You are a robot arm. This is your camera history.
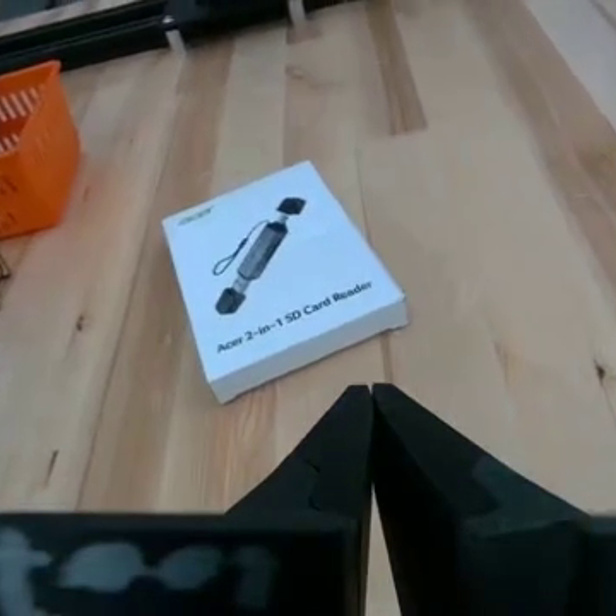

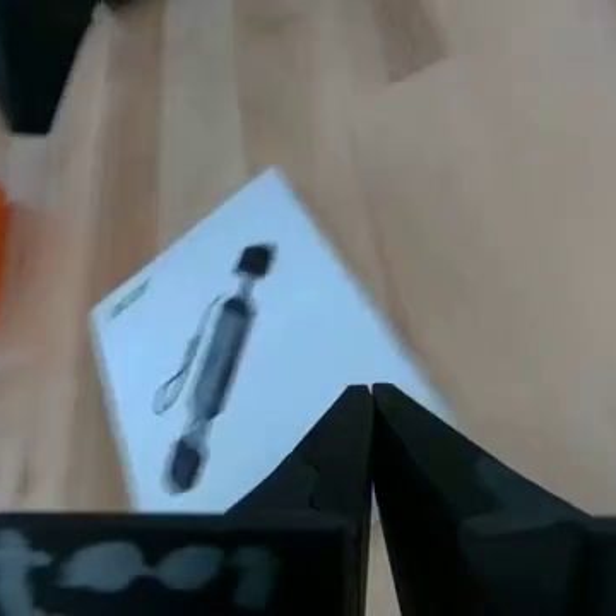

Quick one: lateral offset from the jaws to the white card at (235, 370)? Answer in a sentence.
The lateral offset of the white card at (235, 370) from the gripper fingertips is 3.5cm to the left.
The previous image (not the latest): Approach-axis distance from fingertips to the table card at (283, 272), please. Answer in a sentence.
Along the tool axis, the table card at (283, 272) sits beyond the tool tip by 13.9cm.
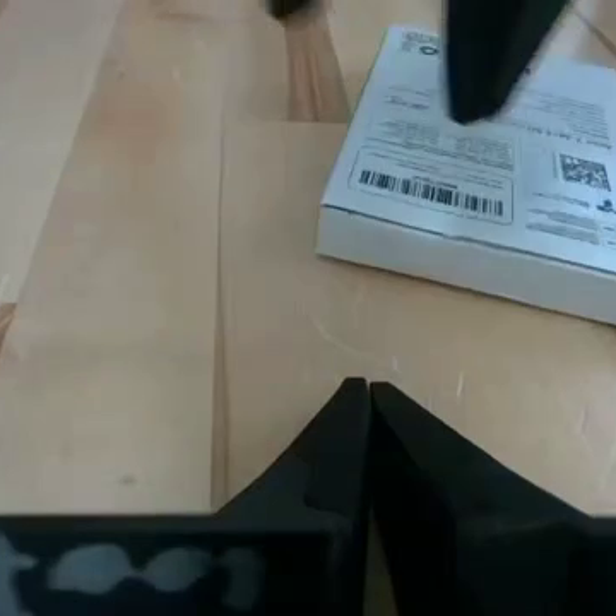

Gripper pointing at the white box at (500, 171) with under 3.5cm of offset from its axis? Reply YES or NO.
NO
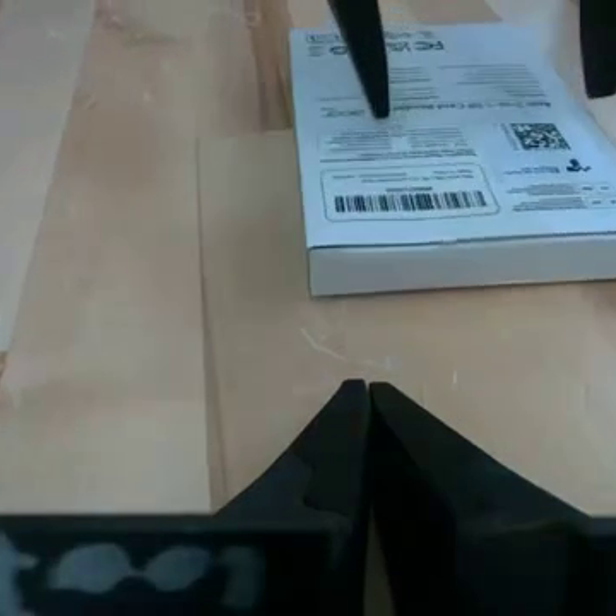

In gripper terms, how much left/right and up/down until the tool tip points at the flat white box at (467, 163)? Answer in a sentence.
You point straight at the flat white box at (467, 163) after moving 2.7cm to the right and 4.3cm up.
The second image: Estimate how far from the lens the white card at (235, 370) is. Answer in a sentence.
The z-distance from the camera to the white card at (235, 370) is 15.4cm.
